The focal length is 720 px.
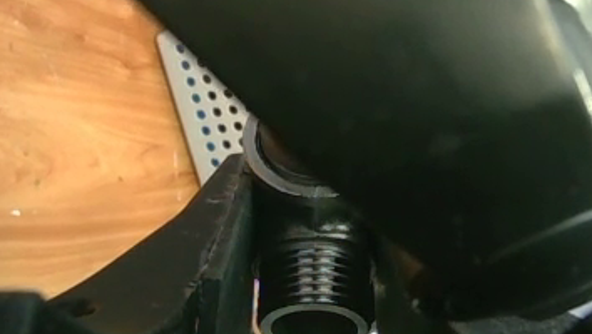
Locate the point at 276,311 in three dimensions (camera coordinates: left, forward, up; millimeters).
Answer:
(3, 119, -23)

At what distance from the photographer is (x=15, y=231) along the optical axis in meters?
0.442

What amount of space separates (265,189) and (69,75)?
1.343 feet

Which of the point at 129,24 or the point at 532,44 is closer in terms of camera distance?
the point at 532,44

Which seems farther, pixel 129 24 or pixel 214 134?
pixel 214 134

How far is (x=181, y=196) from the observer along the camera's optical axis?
62.1 cm

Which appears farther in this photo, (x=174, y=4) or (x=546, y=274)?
(x=546, y=274)

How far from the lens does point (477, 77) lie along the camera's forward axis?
64 mm

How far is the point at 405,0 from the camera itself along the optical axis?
5.9 cm

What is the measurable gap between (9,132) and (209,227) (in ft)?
1.228

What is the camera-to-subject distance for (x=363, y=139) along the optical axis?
6.7 cm

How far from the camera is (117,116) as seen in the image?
21.59 inches

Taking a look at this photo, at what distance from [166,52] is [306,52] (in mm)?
565

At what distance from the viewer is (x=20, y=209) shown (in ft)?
1.467

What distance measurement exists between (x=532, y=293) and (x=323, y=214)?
0.160 ft

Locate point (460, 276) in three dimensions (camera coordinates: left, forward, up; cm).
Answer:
(-2.0, 8.8, -1.3)

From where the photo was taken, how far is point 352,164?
6.9 cm

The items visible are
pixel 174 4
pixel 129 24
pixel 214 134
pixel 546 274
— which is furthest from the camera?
pixel 214 134

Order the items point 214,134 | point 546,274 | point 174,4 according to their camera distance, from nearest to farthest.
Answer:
point 174,4 → point 546,274 → point 214,134

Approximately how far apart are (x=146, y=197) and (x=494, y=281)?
506mm

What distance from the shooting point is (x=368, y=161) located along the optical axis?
0.069 metres

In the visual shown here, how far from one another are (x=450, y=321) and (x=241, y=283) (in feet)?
0.163

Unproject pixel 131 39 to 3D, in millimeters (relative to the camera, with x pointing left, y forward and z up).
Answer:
(131, 574, 103)
